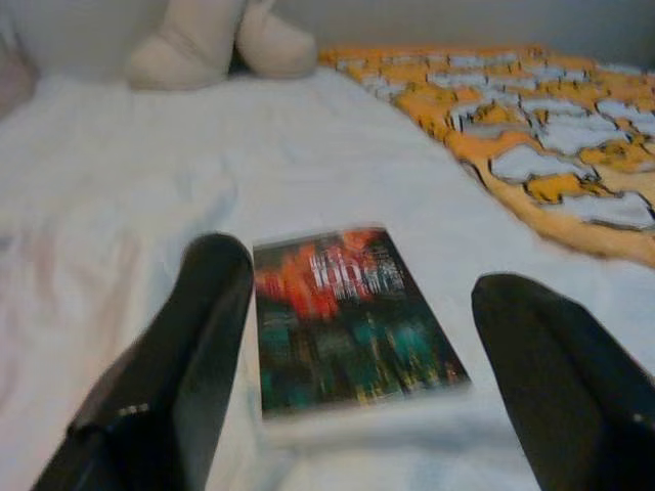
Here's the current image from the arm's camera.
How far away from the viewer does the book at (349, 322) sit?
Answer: It's 327 millimetres away.
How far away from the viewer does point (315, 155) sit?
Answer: It's 627 millimetres away.
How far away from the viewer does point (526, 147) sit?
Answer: It's 624 millimetres away.
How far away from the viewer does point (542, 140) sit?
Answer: It's 650 millimetres away.
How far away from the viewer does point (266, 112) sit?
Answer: It's 805 millimetres away.
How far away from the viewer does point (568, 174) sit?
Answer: It's 550 millimetres away.
